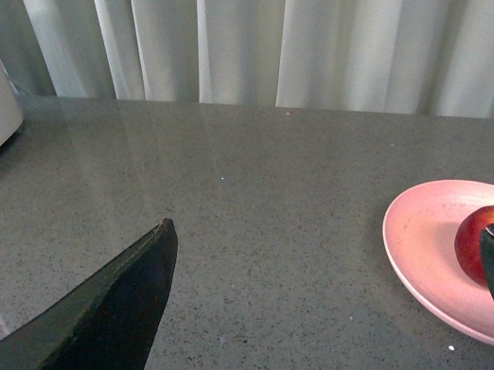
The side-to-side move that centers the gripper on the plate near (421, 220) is six inches to the right.
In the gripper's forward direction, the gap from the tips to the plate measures eleven inches.
